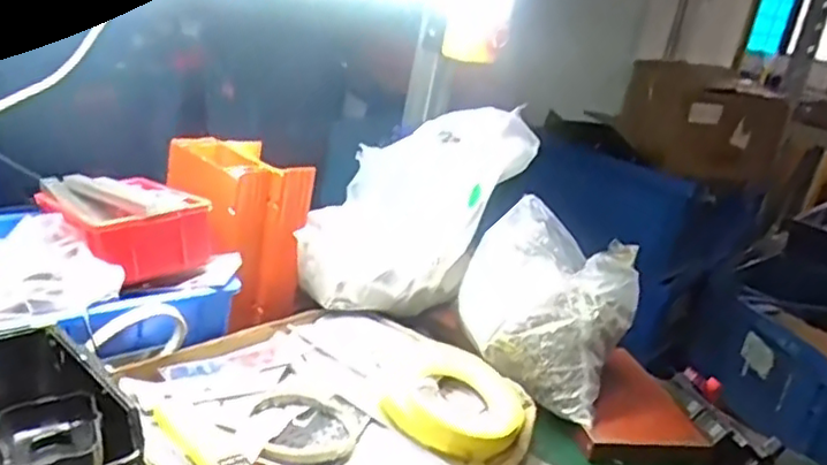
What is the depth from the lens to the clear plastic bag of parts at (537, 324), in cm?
69.7
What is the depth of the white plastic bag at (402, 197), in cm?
73.6
